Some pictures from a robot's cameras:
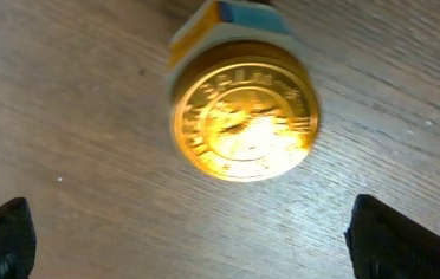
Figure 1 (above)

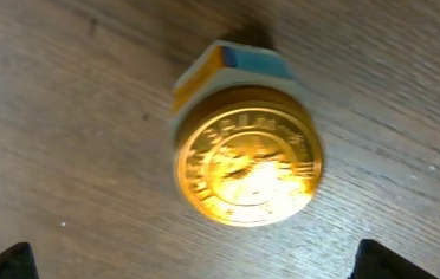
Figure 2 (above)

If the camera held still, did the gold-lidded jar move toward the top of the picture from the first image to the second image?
no
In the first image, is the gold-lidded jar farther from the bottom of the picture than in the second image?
yes
